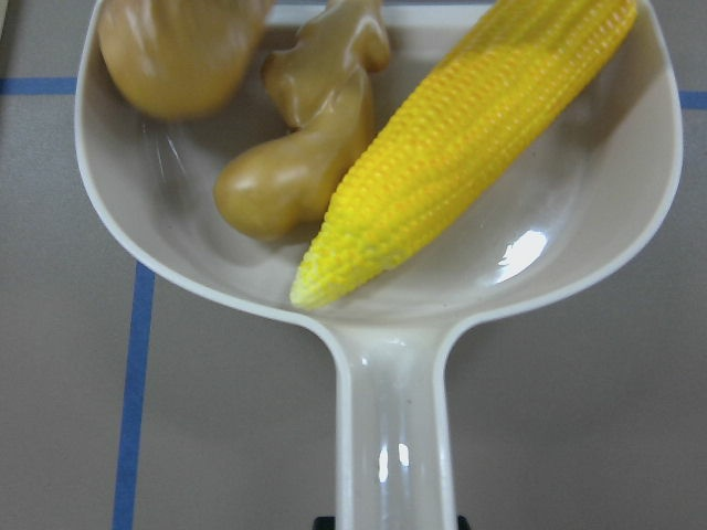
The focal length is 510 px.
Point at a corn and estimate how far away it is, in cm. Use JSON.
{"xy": [531, 54], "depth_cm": 19.6}
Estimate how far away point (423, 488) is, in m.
0.138
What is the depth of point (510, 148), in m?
0.195
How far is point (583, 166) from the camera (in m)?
0.225
